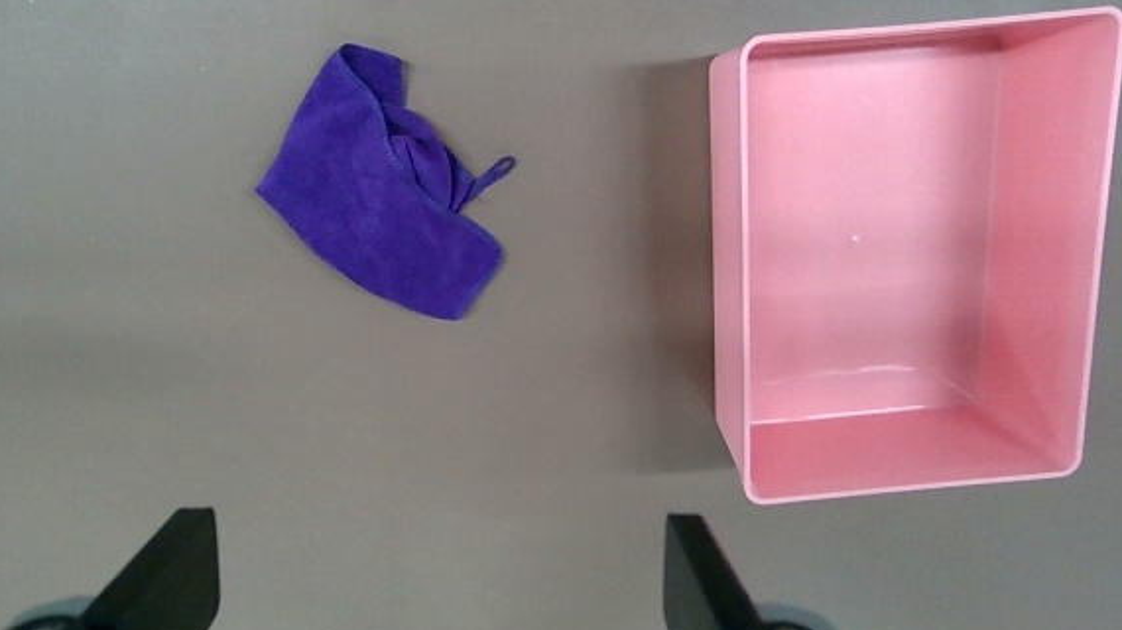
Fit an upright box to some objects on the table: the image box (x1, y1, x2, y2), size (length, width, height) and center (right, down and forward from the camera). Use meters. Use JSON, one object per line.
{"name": "purple cloth", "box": [256, 45, 514, 319], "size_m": [0.192, 0.146, 0.028], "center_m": [-0.122, -0.090, 0.556]}

